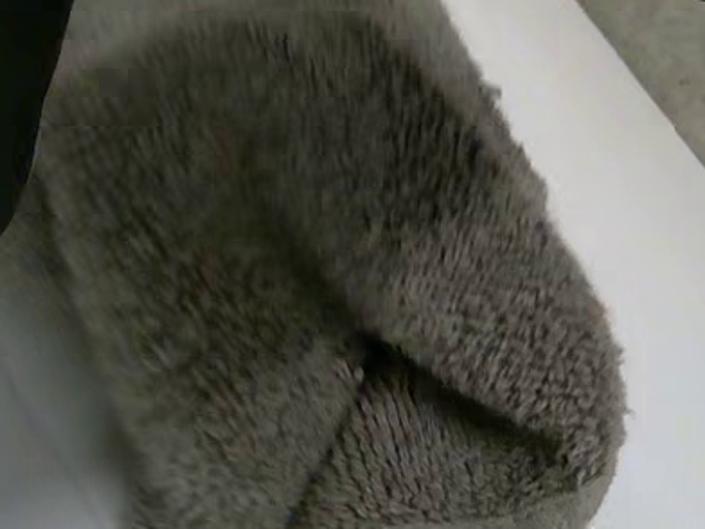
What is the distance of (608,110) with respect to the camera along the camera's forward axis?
0.479 metres

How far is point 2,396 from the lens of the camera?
133mm

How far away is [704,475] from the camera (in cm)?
28.5

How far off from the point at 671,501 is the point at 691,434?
0.046 metres

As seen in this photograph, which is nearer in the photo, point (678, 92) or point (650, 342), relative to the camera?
point (650, 342)

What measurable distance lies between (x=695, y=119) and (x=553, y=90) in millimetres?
189

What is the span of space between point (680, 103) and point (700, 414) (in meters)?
0.327

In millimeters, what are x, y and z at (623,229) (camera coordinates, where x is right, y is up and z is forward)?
(145, 19, 375)

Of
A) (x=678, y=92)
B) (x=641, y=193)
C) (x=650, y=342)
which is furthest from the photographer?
(x=678, y=92)

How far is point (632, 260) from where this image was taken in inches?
14.13

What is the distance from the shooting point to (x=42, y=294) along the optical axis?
0.481 feet

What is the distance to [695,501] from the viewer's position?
10.68 inches

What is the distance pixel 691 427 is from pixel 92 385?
0.837 ft

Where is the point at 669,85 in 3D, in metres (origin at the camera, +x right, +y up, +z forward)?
(0.256, 0.144, 0.551)

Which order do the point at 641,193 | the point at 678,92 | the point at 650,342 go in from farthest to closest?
the point at 678,92, the point at 641,193, the point at 650,342

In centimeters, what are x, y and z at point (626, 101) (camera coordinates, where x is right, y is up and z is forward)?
(20.6, 12.2, 51.6)

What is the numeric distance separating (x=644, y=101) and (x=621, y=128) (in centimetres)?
9.2

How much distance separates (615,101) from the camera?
1.643 feet

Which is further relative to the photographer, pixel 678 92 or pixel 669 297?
pixel 678 92

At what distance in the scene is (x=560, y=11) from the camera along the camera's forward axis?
53.0 cm

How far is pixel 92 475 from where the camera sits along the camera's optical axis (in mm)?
135
